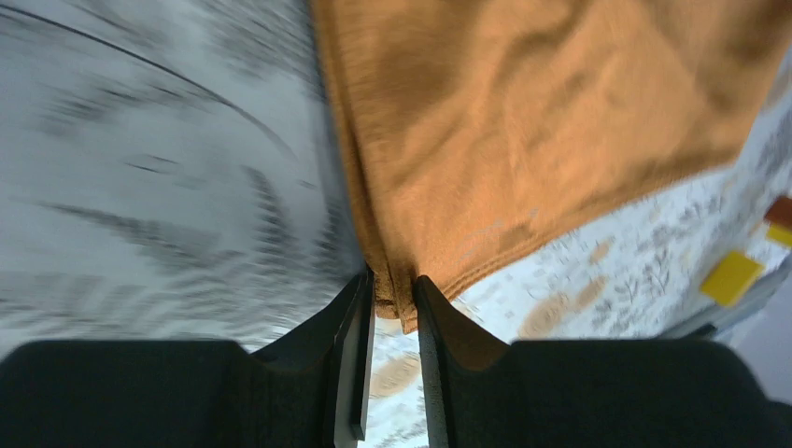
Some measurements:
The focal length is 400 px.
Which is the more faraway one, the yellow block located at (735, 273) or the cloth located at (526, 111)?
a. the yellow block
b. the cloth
a. the yellow block

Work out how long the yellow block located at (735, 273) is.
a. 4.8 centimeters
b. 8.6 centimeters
a. 4.8 centimeters

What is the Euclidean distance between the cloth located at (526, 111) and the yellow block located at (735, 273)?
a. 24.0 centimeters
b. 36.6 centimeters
b. 36.6 centimeters

